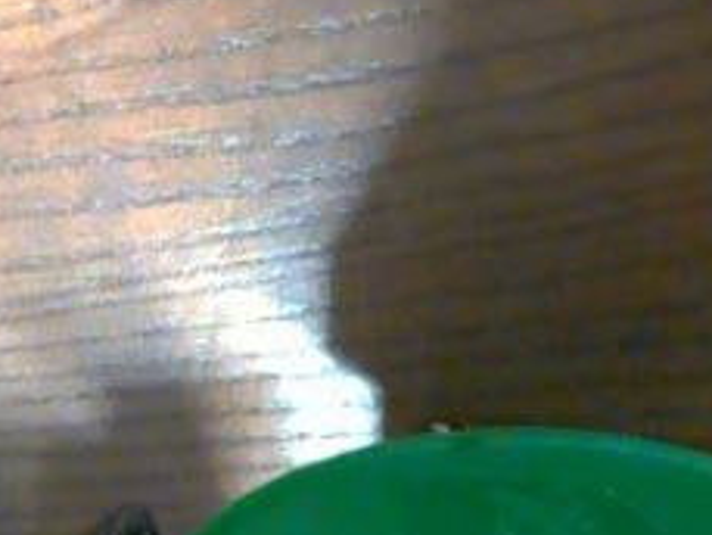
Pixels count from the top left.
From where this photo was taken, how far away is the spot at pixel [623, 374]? The range from the camera to the spot at pixel [623, 374] is 11 cm.
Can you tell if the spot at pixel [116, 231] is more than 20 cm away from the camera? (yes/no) No
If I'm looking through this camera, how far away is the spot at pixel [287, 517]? Measured from the camera, the spot at pixel [287, 517] is 8 cm away.
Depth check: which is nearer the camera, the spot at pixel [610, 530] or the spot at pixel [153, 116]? Between the spot at pixel [610, 530] and the spot at pixel [153, 116], the one more in the foreground is the spot at pixel [610, 530].
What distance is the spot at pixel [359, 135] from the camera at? The distance from the camera to the spot at pixel [359, 135] is 12 cm.
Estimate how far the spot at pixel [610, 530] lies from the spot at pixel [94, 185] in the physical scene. The distance from the spot at pixel [94, 185] to the spot at pixel [610, 530] is 8 cm.
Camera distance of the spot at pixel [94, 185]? Measured from the camera, the spot at pixel [94, 185] is 13 cm away.
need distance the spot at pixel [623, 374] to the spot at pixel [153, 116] The real-world distance between the spot at pixel [623, 374] and the spot at pixel [153, 116] is approximately 6 cm.
